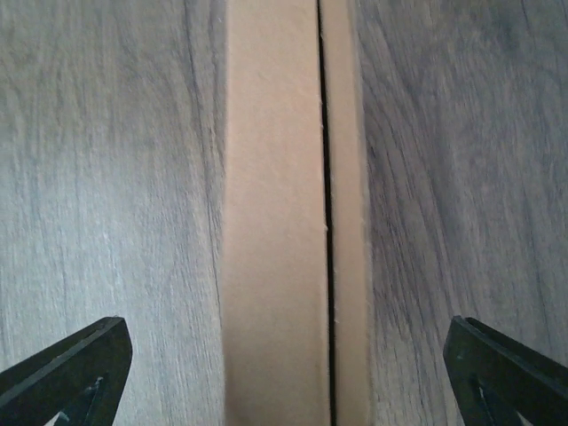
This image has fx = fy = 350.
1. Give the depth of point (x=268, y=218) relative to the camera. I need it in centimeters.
9.4
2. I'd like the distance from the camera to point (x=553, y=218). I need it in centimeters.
24.9
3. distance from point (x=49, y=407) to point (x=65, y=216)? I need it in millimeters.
193
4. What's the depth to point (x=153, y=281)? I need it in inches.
8.9
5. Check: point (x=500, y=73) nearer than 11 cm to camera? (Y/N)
N.
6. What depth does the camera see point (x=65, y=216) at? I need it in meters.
0.228
